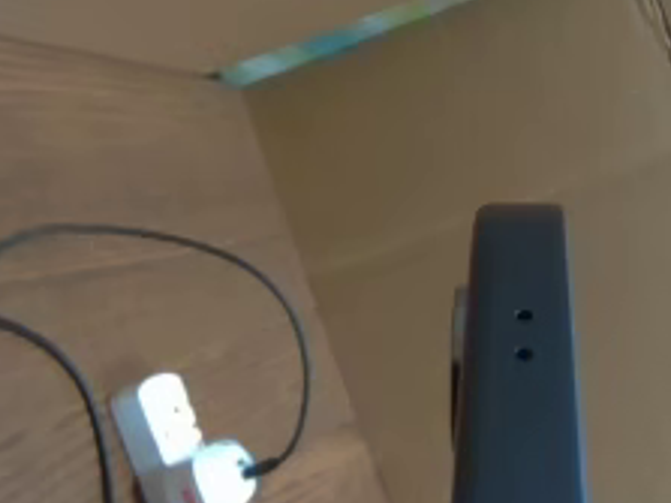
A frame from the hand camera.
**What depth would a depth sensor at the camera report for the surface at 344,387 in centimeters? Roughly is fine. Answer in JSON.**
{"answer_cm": 106}

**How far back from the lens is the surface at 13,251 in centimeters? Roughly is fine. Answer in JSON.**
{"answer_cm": 66}

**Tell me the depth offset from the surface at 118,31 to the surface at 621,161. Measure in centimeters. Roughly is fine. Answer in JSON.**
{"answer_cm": 16}

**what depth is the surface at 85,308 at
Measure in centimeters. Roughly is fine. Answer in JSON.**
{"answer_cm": 71}

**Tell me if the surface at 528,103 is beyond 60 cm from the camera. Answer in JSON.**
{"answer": true}

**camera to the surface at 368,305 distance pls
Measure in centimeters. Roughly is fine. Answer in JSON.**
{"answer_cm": 105}

